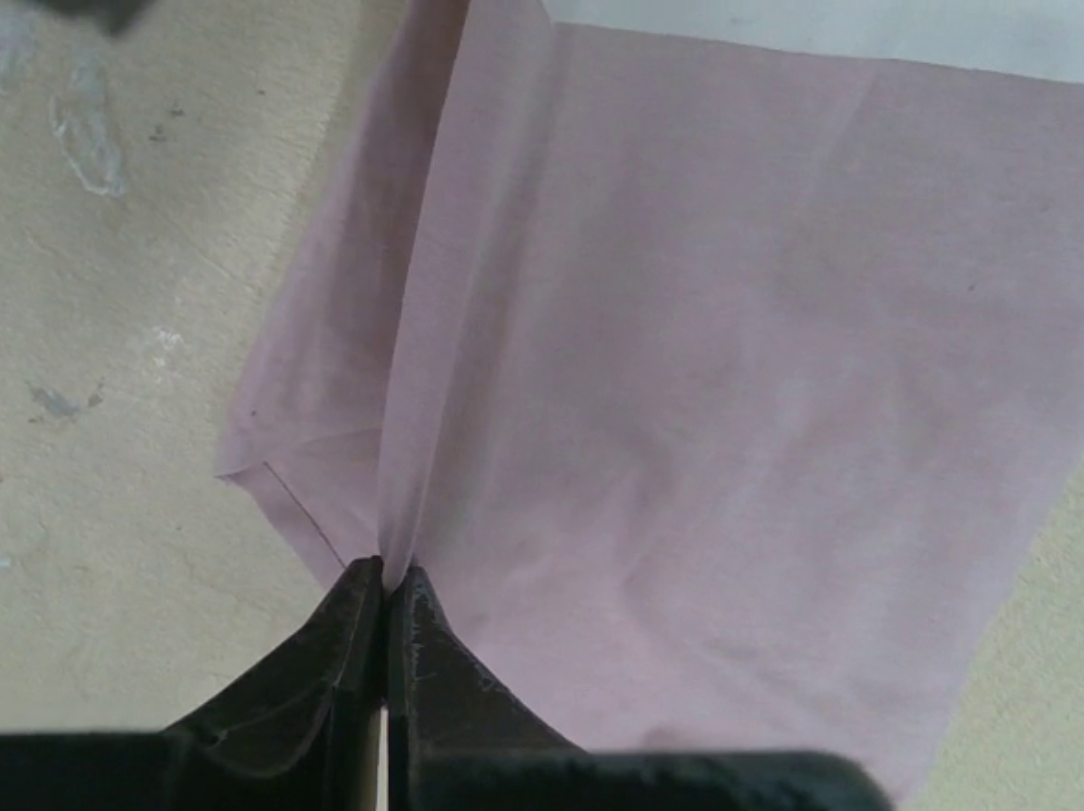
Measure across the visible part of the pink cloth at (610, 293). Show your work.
True size ≈ 17.1 cm
Endpoints: (338, 171), (1055, 494)
Apparent size = √((1055 - 338)² + (494 - 171)²) = 786 px
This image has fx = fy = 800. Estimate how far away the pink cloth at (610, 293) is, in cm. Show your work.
Distance = focal length · true size / apparent size = 800 · 17.1 / 786 = 17.4 cm
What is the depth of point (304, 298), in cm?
17.0
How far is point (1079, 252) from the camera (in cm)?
15.1
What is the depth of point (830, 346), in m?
0.16
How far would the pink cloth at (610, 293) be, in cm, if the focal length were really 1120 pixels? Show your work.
Distance = focal length · true size / apparent size = 1120 · 17.1 / 786 = 24.4 cm
